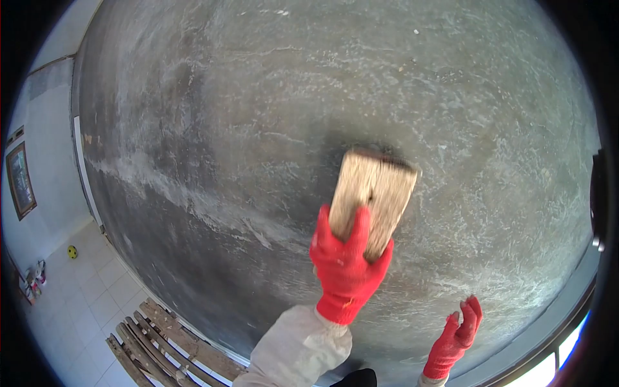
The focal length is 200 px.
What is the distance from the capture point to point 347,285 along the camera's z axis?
0.25 metres

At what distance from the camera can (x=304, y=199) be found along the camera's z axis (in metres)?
0.32

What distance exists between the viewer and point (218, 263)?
510 mm

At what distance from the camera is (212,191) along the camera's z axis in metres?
0.39

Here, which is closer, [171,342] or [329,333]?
[329,333]

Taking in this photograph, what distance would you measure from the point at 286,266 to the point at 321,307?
148mm

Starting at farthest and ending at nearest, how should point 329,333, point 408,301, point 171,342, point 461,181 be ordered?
1. point 171,342
2. point 408,301
3. point 329,333
4. point 461,181

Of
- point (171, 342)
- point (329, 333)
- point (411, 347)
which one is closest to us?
point (329, 333)

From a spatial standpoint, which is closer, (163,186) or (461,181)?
(461,181)

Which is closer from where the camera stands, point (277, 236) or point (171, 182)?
point (277, 236)

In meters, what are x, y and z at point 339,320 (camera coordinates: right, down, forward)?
(0.051, 0.177, 0.249)

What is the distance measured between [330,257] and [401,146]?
0.18m

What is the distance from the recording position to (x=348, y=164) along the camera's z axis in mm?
225

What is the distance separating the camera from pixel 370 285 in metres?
0.25

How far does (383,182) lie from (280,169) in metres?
0.16

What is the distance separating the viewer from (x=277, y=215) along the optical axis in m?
0.35

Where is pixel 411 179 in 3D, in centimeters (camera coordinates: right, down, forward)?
(12.4, -2.3, 20.6)

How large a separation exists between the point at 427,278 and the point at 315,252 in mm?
233

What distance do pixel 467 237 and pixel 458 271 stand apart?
0.08 m

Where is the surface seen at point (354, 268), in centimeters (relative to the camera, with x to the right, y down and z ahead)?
(6.7, 9.2, 25.0)

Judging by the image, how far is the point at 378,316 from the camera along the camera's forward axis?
0.39 m

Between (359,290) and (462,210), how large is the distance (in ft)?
0.66

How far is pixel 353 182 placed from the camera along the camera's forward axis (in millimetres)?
233
